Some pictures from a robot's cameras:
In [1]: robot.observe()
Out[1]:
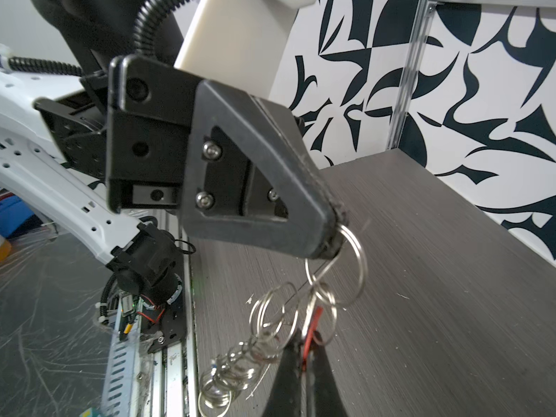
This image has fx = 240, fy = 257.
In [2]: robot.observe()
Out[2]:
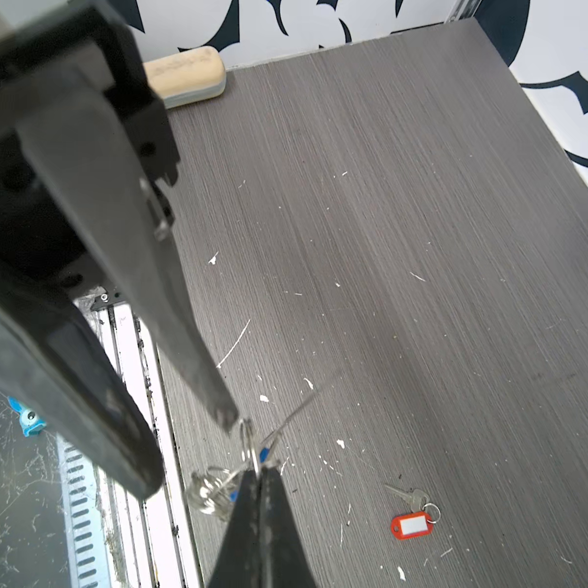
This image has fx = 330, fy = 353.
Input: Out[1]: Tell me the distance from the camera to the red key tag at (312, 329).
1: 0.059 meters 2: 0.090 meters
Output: 2
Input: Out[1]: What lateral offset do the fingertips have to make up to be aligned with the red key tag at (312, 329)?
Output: 0.005 meters right.
